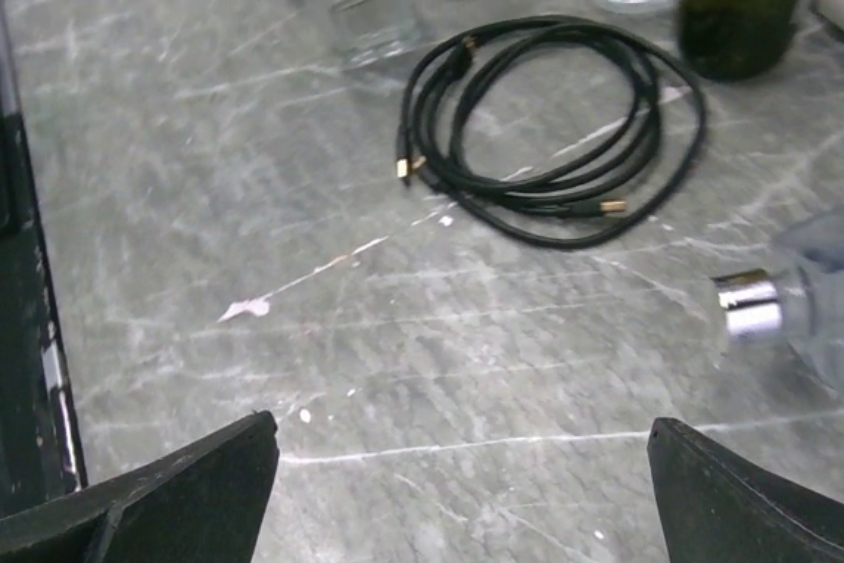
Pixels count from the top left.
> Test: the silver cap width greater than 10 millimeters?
yes
